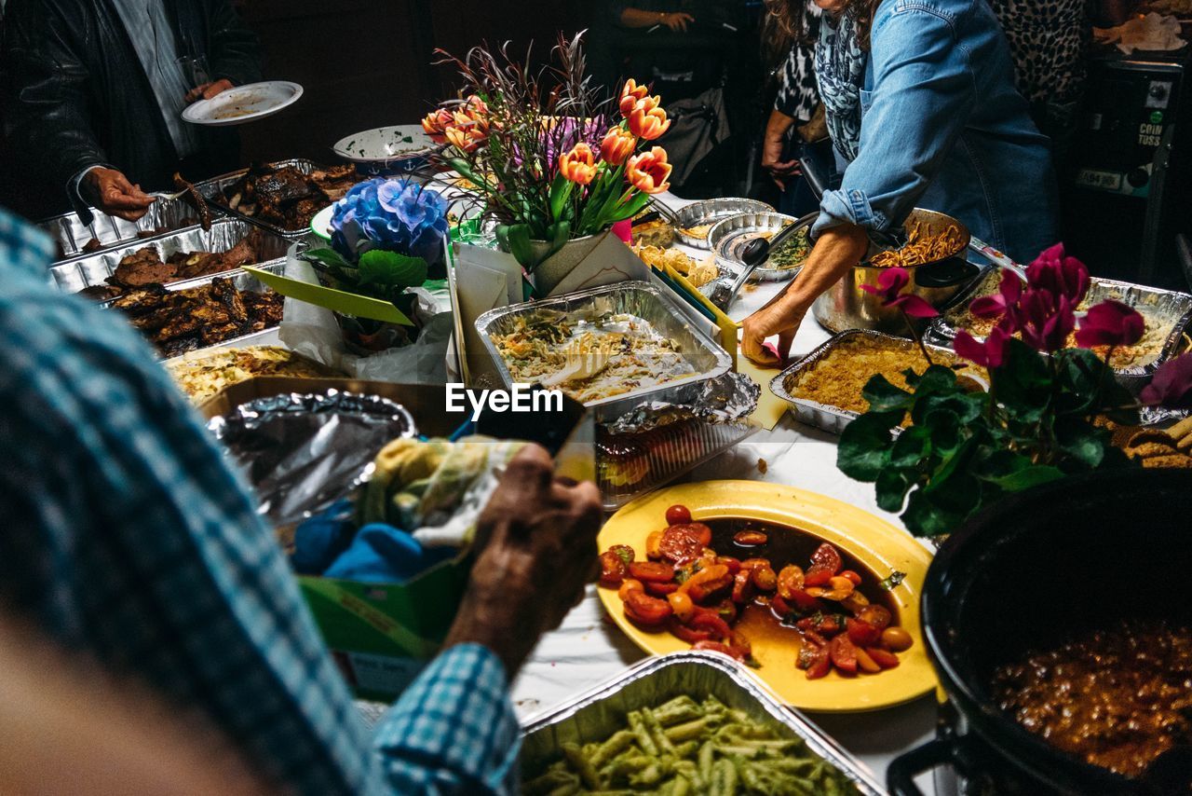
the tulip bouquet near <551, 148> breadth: 0.3m
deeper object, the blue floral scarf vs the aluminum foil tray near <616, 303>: the blue floral scarf
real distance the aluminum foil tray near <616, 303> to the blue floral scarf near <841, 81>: 0.8m
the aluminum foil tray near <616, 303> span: 0.4m
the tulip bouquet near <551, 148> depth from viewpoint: 1.5m
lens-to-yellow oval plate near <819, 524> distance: 1.3m
